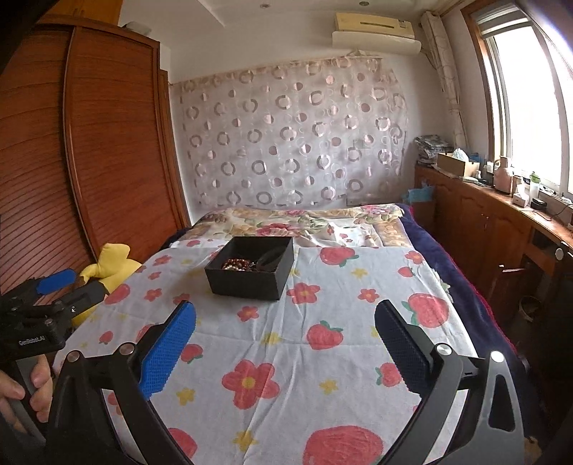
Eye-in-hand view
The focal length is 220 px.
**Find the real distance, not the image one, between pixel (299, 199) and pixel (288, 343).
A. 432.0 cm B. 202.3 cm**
B.

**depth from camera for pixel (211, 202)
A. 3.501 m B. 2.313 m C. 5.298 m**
B.

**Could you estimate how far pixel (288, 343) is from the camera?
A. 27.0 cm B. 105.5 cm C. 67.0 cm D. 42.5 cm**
A.

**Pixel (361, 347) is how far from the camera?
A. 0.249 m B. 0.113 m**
A.

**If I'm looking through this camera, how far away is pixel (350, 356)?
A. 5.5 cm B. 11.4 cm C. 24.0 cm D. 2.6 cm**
C.

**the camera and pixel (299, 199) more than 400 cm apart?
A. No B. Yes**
A.

